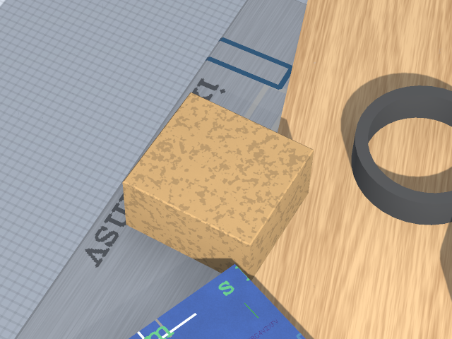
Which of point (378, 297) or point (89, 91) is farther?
point (89, 91)

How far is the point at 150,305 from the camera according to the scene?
77.1 cm

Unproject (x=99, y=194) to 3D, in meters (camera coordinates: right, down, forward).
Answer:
(-0.158, 0.031, 1.597)

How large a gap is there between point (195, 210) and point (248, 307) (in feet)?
0.213

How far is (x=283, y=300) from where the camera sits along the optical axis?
0.772m

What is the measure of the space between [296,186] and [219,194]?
51 mm

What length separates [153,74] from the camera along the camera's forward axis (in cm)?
170.7

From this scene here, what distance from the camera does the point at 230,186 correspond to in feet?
2.492

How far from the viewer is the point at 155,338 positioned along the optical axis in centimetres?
72.1

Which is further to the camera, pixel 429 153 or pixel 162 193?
pixel 429 153

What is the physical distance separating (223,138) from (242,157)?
0.061 feet

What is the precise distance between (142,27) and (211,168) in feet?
3.317

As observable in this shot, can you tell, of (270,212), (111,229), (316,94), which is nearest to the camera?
(270,212)

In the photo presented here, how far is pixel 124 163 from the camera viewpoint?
162.4 cm

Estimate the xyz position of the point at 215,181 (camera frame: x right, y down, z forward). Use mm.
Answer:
(-6, 7, 761)

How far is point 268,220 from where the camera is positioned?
29.51 inches

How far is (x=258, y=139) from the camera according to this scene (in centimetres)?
77.9
